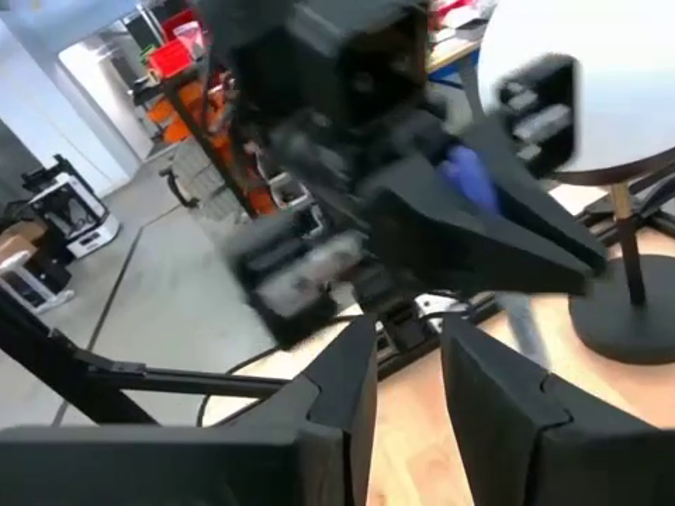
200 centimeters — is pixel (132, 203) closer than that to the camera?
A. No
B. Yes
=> A
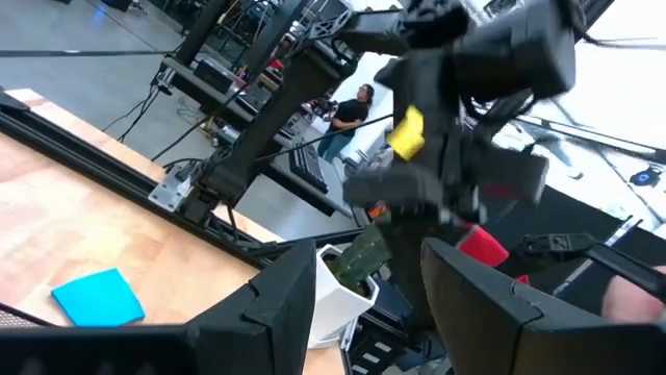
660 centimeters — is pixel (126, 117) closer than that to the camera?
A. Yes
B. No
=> A
